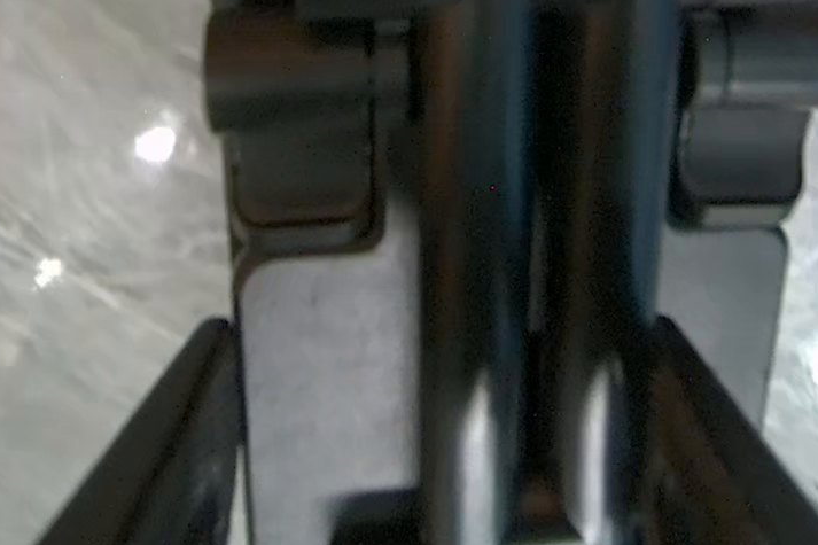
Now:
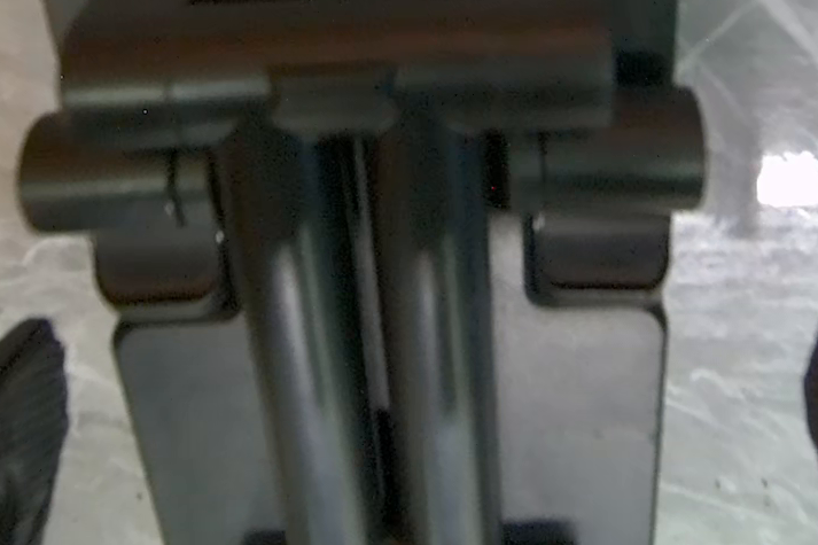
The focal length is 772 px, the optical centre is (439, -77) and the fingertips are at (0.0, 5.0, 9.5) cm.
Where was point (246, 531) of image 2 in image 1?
[345, 511]
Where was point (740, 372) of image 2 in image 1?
[810, 385]
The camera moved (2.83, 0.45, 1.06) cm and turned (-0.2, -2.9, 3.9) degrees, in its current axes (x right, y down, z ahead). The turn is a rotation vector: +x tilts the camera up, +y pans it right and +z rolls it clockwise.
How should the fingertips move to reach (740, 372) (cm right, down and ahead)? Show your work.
In image 1: (810, 385)
Lens distortion: small
Corrected for the turn = (810, 385) rotated by (0.2, 2.9, -3.9) degrees = (890, 366)
Shift in x = 890 − 740 = 150 px
Pixels from centre = 890 − 439 = 451 px
Depth = (focal length × move right − pixels from centre × move ahead) ÷ shift = (772 × 2.83 − 451 × 1.06) ÷ 150 = (2184.76 − 478.06) ÷ 150 = 1706.7 ÷ 150 = 11.4 cm
Right of the camera ≈ 4.4 cm
Down from the camera ≈ 6.3 cm
Offset = (right, down, depth) − fingertips = (4.4, 6.3, 11.4) − (0.0, 5.0, 9.5) = (4.4, 1.3, 1.9) cm
Between the fingers? no
